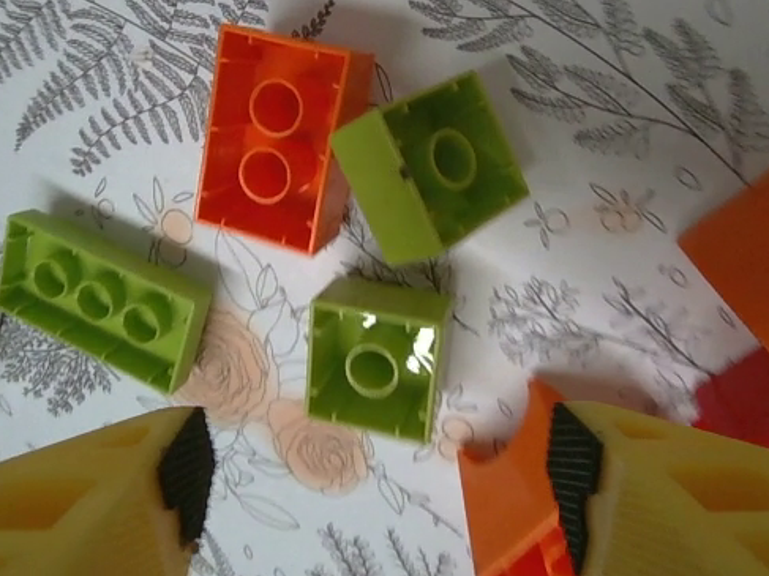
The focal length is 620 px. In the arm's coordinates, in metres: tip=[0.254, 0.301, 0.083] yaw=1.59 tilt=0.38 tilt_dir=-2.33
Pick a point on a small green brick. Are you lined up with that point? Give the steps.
Small green brick: at (373, 359)
Spot straight below the gripper: (441, 313)
Offset right in the image ≈ -0.017 m
Offset up in the image ≈ -0.013 m
Image right, in the arm's axes = (cos(yaw), sin(yaw)) = (cos(1.59), sin(1.59)) = (-0.019, 1.000)
Image up, in the arm's axes = (-sin(yaw), cos(yaw)) = (-1.000, -0.019)
Move = offset right × image right + offset up × image up = -0.017 × (-0.019, 1.000) + (-0.013) × (-1.000, -0.019) = (0.013, -0.017) m
New position = tip + move = (0.254, 0.301) + (0.013, -0.017) = (0.267, 0.284) m
Distance to move = √(0.013² + (-0.017)²) = 0.021 m
Lined up (within 0.02 m)? 0.021 ≥ 0.02, so no
